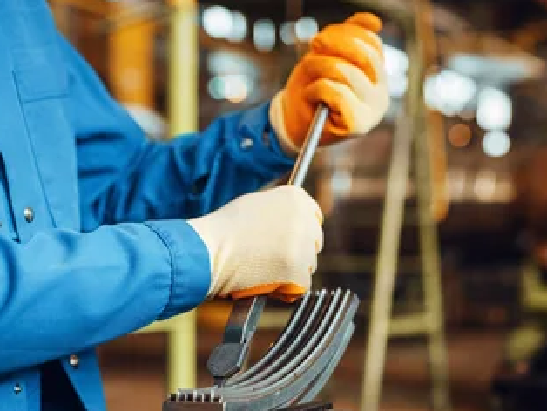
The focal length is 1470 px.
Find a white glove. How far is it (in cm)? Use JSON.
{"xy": [263, 244], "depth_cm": 167.4}
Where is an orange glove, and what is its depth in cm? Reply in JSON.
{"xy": [335, 84], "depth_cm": 185.9}
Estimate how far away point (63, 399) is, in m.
1.858
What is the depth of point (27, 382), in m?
1.754
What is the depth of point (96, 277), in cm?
156.9
